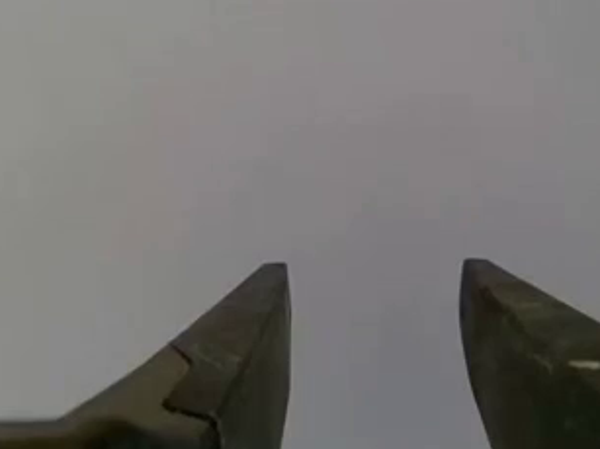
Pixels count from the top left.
**Question:** What distance is the point at 172,248 from the camera at, in millimetres? A rough figure will do.
**Answer:** Approximately 164mm.

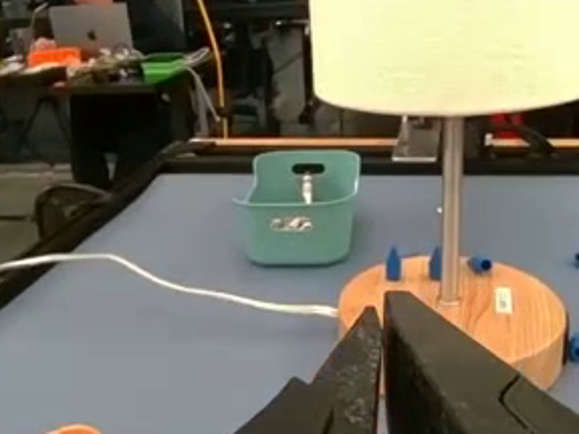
**Question:** What distance is the point at 172,323 from the camera at, in millimetres? A rough figure will do.
**Answer:** Approximately 465mm.

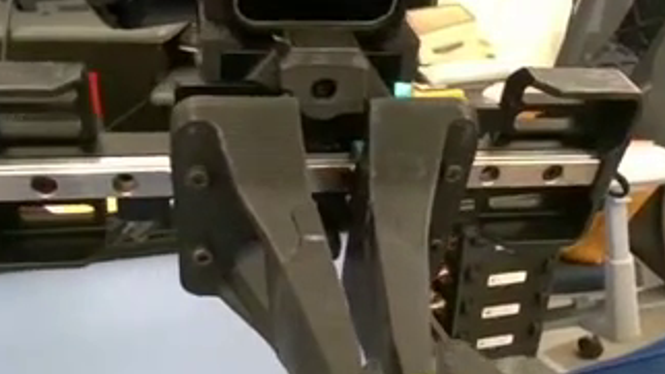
**Question:** What distance is the point at 149,296 from the camera at, in millimetres? A rough figure will do.
**Answer:** Approximately 559mm.

